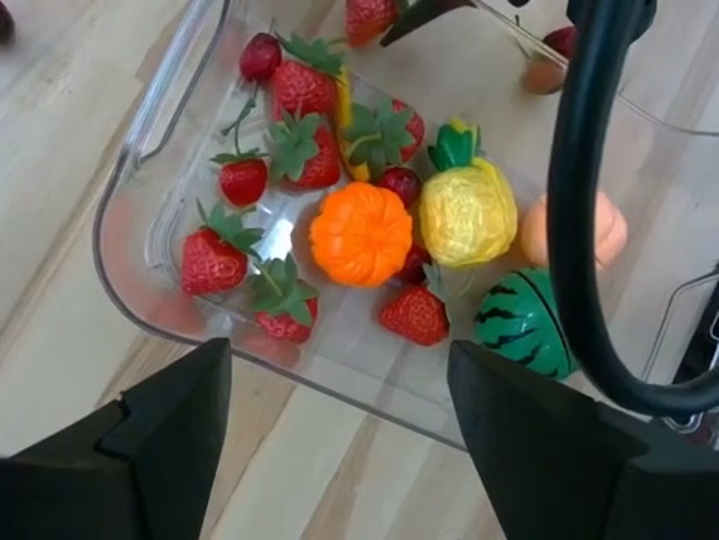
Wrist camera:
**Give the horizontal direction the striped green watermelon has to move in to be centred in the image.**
left

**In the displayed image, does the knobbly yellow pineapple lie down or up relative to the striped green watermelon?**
up

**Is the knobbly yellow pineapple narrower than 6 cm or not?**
yes

